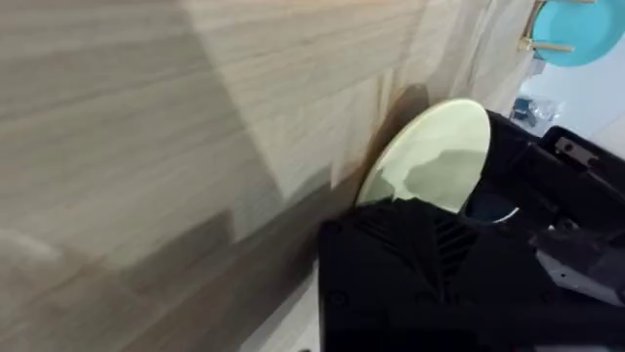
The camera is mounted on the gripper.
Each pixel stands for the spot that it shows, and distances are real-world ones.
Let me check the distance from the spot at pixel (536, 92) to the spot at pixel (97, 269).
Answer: 302.2 centimetres
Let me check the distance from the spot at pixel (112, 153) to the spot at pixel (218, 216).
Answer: 3.8 centimetres
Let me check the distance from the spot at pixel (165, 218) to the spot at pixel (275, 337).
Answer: 10.7 centimetres
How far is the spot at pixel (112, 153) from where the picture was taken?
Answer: 6.7 centimetres
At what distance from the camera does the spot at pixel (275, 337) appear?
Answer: 16.7 centimetres
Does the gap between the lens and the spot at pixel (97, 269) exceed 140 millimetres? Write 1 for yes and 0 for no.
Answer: 0
